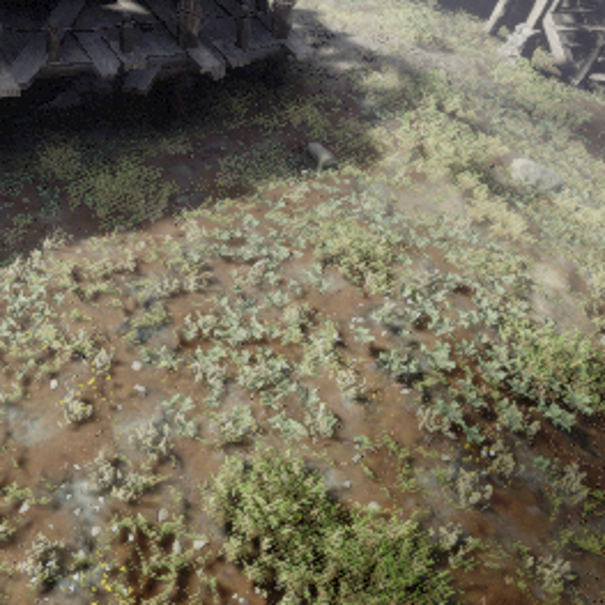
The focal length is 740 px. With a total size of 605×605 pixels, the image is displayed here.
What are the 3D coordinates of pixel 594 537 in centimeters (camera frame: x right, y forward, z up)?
(307, 937, -242)

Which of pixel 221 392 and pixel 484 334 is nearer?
pixel 221 392

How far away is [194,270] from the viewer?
11637mm

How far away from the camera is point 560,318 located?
1239 cm

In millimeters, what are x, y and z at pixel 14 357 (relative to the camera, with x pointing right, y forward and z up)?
(-3870, 9680, -731)

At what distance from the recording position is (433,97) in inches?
663

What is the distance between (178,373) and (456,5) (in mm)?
20132

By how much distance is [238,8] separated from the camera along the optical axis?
52.9 ft

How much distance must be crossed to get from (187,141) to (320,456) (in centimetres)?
766

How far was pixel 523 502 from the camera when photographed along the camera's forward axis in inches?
372

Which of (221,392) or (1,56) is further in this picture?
(1,56)

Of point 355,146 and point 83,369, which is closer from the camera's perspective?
point 83,369

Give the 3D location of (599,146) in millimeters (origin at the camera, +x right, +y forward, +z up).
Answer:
(7115, 19102, 3988)

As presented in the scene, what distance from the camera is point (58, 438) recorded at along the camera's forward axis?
8.98 meters

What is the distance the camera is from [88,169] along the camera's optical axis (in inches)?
523

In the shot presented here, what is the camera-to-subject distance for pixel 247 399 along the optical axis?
32.5 ft

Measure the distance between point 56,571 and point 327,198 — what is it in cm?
759

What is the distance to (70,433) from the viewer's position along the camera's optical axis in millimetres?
9068

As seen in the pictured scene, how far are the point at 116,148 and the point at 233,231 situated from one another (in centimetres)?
353

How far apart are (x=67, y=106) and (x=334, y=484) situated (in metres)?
9.36

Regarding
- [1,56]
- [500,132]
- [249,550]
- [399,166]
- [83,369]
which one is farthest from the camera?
[500,132]

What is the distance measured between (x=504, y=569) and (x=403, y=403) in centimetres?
224

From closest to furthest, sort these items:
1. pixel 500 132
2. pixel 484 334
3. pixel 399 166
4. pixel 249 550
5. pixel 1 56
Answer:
pixel 249 550
pixel 484 334
pixel 1 56
pixel 399 166
pixel 500 132
